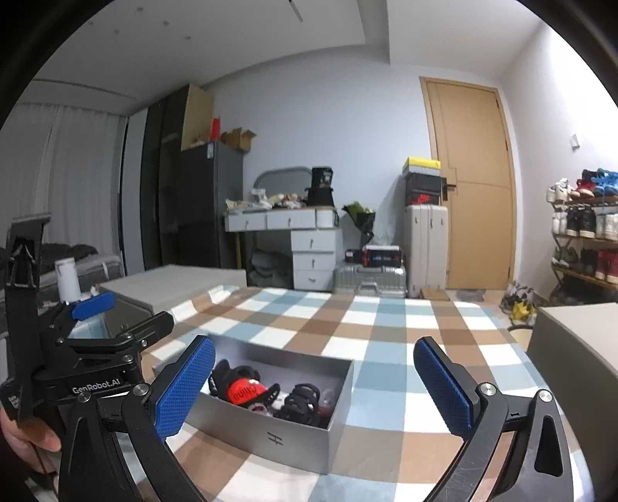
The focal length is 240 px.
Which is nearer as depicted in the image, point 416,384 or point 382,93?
point 416,384

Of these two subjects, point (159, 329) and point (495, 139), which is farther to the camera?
point (495, 139)

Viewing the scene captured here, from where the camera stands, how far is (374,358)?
0.322 meters

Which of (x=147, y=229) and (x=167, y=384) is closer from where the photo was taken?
(x=167, y=384)

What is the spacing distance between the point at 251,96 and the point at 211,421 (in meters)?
2.917

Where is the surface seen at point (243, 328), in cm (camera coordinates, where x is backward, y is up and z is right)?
(-42.6, -11.4, -13.7)

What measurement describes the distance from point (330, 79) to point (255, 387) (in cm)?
265.7

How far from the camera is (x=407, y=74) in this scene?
5.483 ft

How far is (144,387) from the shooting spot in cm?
6.0

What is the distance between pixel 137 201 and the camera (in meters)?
2.239

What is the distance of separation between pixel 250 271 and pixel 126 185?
2.181 metres

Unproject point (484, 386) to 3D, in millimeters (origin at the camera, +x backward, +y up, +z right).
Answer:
(-60, -42, 60)

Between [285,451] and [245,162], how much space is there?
2575mm

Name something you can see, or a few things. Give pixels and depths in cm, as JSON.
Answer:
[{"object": "grey box", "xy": [294, 435], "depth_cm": 13.6}, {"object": "checked cloth", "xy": [386, 328], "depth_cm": 41.6}]

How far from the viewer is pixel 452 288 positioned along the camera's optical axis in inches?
78.61

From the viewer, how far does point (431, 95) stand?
166.6cm

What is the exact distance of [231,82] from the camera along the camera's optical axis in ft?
6.949

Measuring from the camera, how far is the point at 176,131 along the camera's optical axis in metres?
1.952
